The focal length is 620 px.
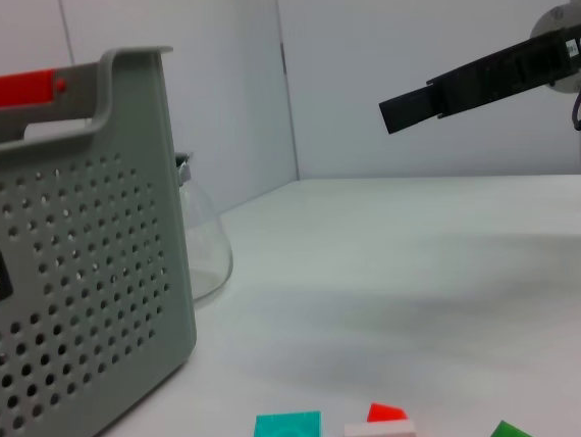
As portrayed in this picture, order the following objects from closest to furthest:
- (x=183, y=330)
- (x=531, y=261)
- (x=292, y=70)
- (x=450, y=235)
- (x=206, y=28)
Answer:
(x=183, y=330) < (x=531, y=261) < (x=450, y=235) < (x=206, y=28) < (x=292, y=70)

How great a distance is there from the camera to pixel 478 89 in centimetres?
32.2

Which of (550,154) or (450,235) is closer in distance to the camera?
(450,235)

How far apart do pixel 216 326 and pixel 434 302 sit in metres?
0.158

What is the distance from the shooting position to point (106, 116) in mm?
305

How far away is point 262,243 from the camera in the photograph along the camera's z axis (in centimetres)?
64.7

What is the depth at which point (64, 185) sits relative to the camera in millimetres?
292

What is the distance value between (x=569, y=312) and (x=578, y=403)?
0.355ft

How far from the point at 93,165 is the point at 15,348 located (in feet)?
0.308

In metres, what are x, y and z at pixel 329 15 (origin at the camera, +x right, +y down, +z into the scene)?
(0.055, -0.283, 0.875)

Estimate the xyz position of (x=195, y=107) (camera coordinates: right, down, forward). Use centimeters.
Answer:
(-11.7, -13.6, 75.9)

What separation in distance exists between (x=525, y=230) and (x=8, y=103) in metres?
0.451

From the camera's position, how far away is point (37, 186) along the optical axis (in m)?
0.279

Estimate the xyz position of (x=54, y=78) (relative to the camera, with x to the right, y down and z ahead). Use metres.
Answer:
(-0.168, -0.100, 0.441)

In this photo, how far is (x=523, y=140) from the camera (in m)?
0.799

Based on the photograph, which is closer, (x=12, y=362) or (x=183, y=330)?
(x=12, y=362)

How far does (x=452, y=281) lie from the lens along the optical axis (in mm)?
480

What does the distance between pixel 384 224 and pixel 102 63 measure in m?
0.409

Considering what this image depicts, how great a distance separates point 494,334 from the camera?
0.388 metres

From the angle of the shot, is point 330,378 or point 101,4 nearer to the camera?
point 330,378

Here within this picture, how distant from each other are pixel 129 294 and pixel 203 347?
0.326 feet

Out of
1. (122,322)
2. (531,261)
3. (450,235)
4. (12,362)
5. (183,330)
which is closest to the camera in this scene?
(12,362)

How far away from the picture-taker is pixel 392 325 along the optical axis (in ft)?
1.372
